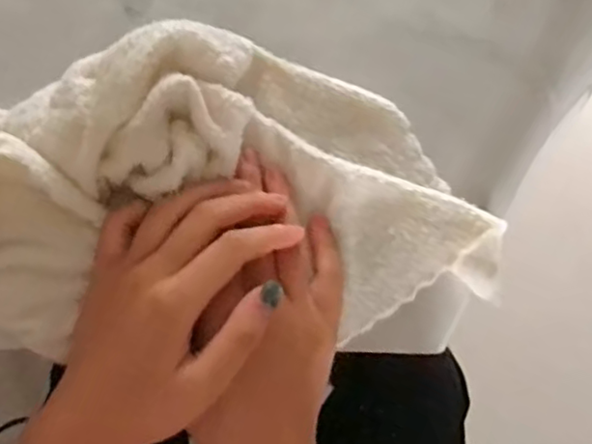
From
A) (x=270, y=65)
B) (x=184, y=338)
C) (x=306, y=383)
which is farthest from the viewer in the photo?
(x=270, y=65)

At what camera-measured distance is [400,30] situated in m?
0.405

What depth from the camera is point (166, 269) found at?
11.30 inches

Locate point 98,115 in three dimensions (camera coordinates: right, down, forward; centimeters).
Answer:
(-8.9, -4.8, 29.1)

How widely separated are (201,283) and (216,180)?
2.35 inches

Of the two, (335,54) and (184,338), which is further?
(335,54)

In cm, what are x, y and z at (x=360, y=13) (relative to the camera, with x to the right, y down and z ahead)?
(3.7, -12.5, 40.9)

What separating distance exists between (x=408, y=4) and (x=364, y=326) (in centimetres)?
20.0

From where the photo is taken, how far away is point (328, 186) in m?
0.337

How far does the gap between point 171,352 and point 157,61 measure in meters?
0.134

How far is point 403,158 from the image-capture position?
363 millimetres

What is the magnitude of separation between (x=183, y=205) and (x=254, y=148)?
0.200ft

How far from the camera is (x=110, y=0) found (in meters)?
0.392

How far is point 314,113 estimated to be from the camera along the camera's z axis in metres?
0.364

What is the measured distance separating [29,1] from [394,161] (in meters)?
0.237

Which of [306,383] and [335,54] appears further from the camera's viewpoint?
[335,54]

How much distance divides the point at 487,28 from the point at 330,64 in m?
0.091

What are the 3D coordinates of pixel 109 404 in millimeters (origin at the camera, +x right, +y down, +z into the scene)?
(-83, 82, 287)

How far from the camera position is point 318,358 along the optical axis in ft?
1.027

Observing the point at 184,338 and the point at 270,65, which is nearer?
the point at 184,338

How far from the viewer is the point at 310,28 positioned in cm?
40.5

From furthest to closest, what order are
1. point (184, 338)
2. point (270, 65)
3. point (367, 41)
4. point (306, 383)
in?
1. point (367, 41)
2. point (270, 65)
3. point (306, 383)
4. point (184, 338)

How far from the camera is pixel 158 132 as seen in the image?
30.1 cm
